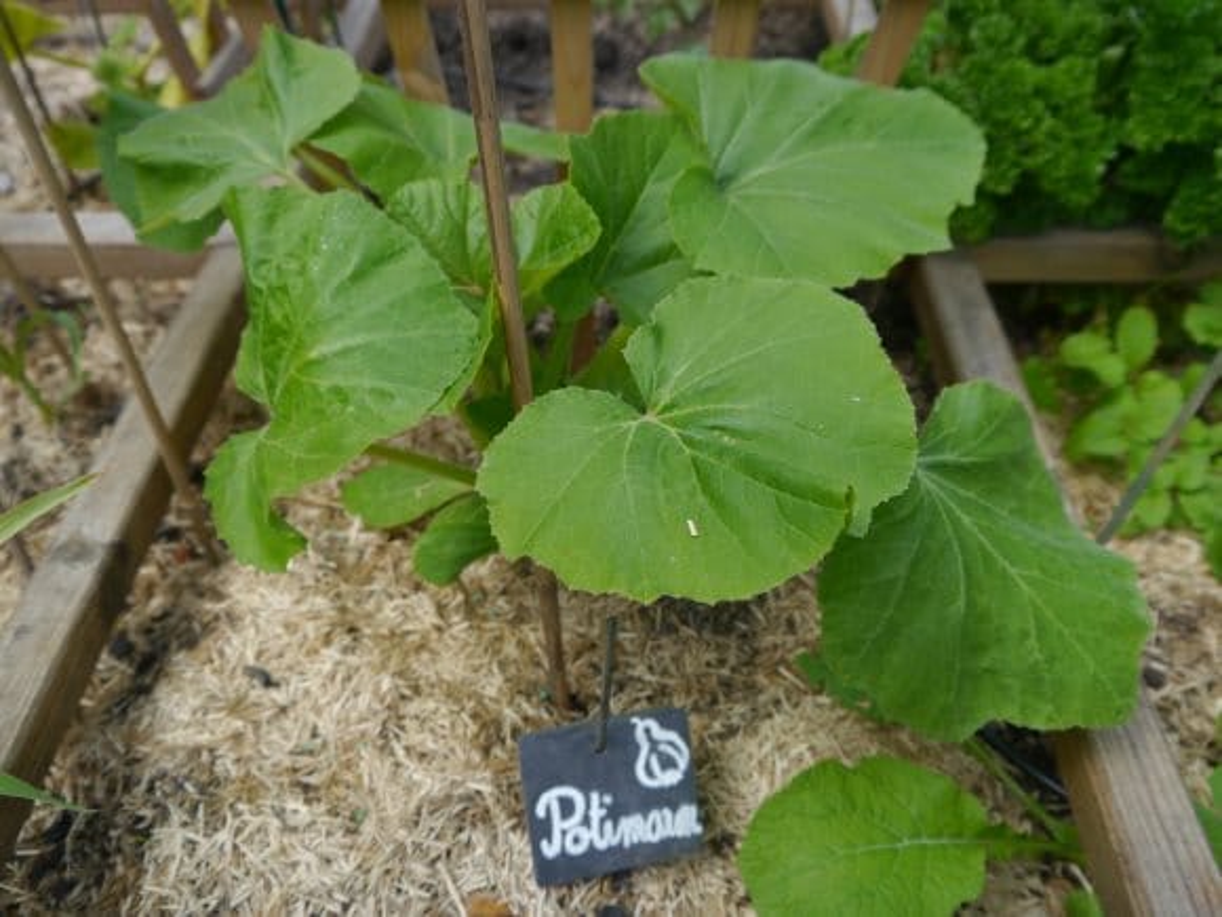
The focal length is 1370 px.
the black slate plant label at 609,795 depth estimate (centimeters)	66.4
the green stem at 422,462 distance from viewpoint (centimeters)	68.6
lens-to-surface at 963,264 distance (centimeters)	87.5
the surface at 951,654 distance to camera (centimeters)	63.3
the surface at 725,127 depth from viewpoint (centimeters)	72.5
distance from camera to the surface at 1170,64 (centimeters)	79.2
